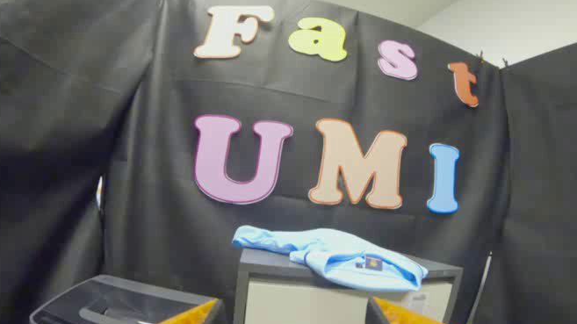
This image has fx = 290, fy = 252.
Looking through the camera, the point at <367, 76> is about thirty-nine inches away.
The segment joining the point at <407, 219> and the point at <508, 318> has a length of thirty inches.
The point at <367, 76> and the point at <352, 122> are nine inches apart.
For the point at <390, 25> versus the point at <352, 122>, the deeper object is the point at <390, 25>.
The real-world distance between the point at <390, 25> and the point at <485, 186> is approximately thirty-six inches.
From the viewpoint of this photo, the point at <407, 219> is thirty-five inches away.
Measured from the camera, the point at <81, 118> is twenty-four inches away.
